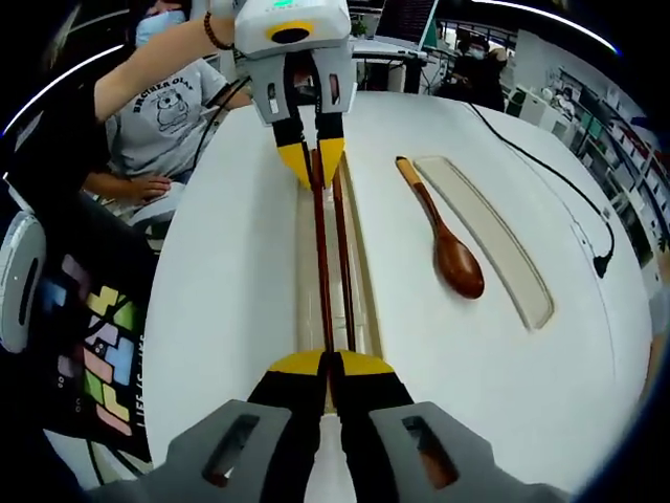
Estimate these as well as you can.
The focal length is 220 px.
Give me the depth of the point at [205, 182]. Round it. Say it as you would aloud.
Twenty-four centimetres.
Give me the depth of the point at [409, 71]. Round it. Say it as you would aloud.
Forty-nine centimetres.
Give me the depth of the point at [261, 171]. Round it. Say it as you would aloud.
Twenty-five centimetres.
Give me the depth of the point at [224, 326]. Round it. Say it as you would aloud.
Fifteen centimetres.
